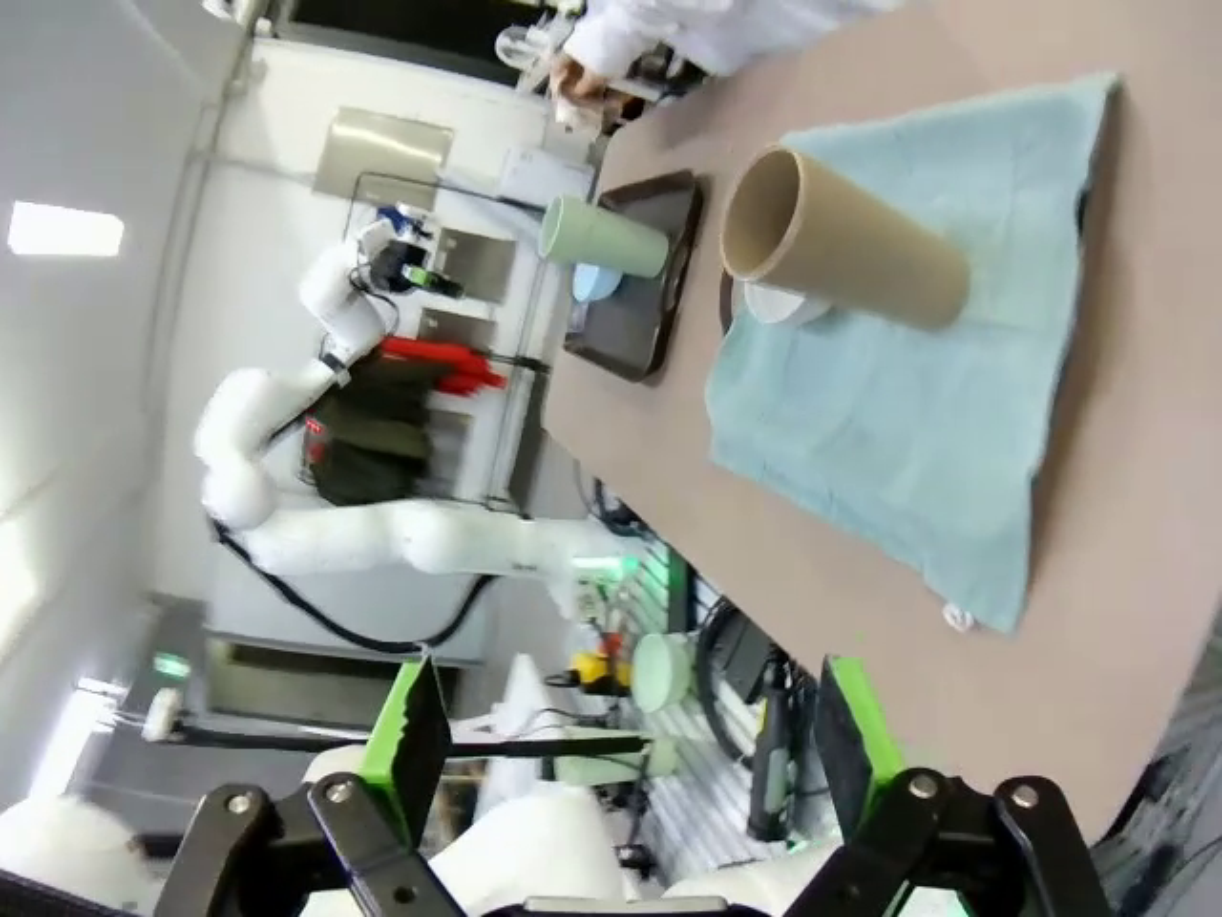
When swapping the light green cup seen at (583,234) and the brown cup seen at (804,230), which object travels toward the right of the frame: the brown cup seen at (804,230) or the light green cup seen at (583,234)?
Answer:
The light green cup.
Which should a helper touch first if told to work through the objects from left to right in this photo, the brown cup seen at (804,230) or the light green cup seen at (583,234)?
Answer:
The light green cup.
